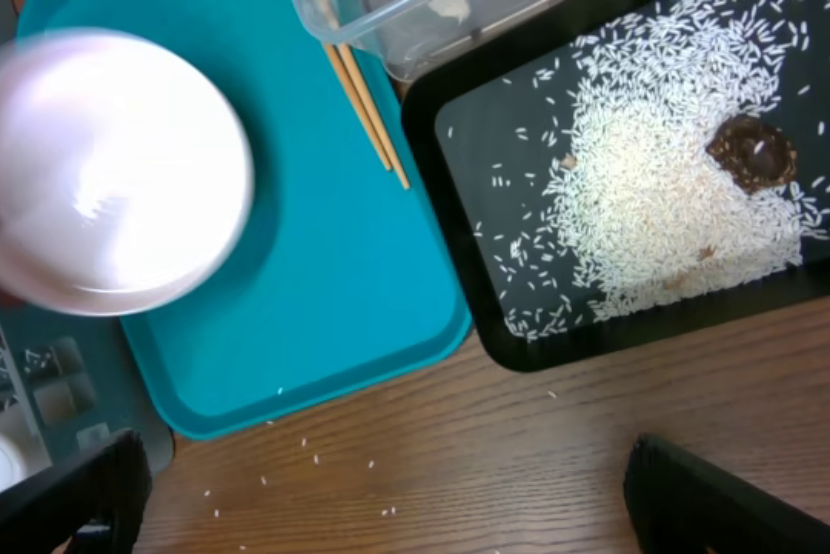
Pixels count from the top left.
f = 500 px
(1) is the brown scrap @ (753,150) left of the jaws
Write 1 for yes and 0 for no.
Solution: 0
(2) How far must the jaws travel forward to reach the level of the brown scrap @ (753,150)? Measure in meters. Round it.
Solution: Around 0.19 m.
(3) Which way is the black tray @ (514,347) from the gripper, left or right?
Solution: Right.
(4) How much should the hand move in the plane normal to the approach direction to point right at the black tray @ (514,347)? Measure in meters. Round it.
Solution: 0.08 m right; 0.11 m down.
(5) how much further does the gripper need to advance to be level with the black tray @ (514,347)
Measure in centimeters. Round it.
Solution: Around 21 cm.
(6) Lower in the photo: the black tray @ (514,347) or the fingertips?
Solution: The fingertips.
